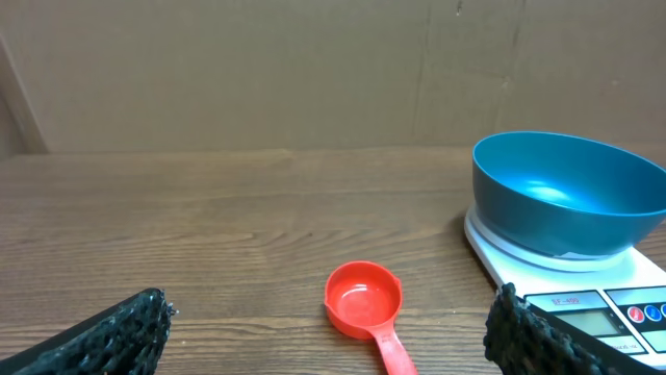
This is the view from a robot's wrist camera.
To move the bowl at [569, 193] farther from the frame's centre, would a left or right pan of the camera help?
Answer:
left
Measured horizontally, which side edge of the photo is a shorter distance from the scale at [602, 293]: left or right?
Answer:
right
